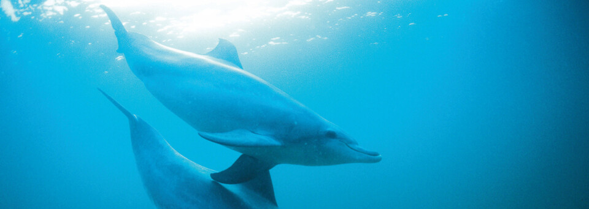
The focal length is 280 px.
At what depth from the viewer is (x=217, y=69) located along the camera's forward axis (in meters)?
3.04

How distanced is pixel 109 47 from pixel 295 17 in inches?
487

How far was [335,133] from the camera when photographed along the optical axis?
2.59 metres

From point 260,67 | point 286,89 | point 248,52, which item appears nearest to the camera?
point 248,52

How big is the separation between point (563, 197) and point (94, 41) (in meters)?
30.8

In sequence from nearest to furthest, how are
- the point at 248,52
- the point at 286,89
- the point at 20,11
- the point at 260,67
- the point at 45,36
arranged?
the point at 20,11 < the point at 45,36 < the point at 248,52 < the point at 260,67 < the point at 286,89

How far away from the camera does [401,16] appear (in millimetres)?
21734

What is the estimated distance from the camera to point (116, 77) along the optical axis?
24.8 metres

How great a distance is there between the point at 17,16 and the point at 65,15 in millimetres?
2586

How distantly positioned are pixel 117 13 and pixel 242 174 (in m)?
15.1

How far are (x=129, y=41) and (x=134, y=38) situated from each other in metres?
0.08

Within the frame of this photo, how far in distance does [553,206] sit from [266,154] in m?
21.3

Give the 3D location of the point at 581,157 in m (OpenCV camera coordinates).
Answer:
(23.31, 4.28, 22.80)

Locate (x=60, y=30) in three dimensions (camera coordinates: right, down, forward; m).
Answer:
(-13.36, -4.20, 16.05)

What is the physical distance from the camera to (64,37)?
55.4 feet

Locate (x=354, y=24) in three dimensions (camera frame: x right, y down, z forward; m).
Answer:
(4.68, -6.17, 21.75)

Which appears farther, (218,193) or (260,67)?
(260,67)

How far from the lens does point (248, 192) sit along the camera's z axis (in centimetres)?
283

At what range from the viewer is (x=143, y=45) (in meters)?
3.72

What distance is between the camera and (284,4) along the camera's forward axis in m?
15.8

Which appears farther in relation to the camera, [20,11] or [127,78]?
[127,78]

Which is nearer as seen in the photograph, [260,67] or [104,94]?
[104,94]

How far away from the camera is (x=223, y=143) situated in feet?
7.45
